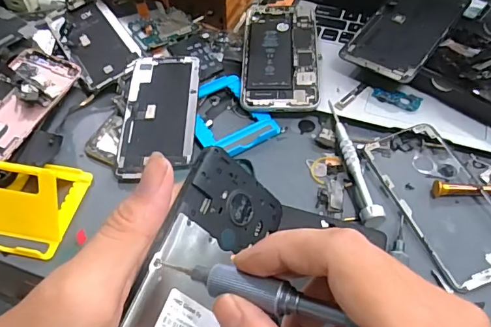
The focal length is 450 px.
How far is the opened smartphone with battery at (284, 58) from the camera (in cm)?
45.4
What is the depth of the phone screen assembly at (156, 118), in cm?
41.5
